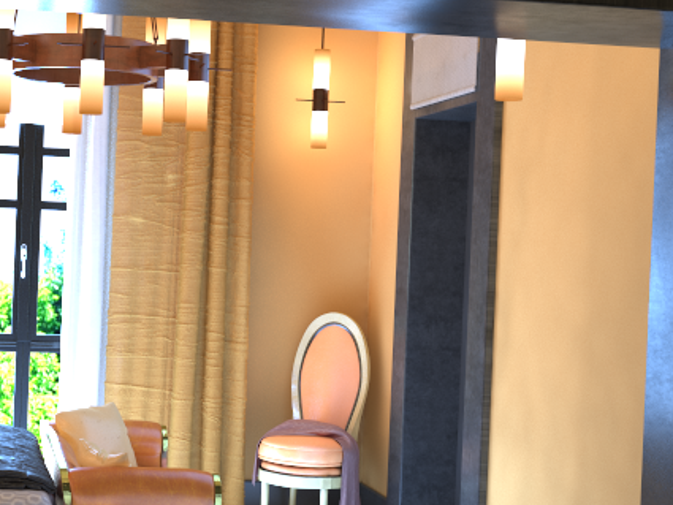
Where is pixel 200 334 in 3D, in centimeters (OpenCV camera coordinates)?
(-73, 44, 756)

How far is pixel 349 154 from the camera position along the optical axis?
7.90 meters

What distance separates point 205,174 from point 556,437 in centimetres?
275

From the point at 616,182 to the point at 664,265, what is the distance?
2.84 feet

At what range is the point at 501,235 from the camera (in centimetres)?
609

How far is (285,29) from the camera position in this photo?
25.6 ft

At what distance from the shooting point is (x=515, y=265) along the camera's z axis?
5.92 meters

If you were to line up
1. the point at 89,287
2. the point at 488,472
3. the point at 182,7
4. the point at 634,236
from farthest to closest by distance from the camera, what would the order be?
the point at 89,287 > the point at 488,472 > the point at 634,236 > the point at 182,7

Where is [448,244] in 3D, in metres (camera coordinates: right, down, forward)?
(0.56, -0.04, 7.20)

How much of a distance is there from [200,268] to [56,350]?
1.00 m

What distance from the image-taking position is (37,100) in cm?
766

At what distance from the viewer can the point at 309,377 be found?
7.67 metres

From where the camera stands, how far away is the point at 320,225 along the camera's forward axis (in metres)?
7.86

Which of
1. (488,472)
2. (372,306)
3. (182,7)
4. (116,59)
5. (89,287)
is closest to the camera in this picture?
(182,7)

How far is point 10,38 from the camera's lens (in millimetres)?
5210

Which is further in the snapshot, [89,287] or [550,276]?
[89,287]

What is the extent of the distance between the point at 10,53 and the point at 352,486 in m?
3.12

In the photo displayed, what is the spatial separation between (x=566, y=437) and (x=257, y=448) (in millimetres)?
2324

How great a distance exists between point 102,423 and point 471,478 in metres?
1.71

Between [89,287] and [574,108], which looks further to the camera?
[89,287]

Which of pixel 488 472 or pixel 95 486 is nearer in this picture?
pixel 95 486

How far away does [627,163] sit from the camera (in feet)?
16.4

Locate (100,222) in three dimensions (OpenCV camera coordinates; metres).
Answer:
(-1.25, -0.16, 7.38)
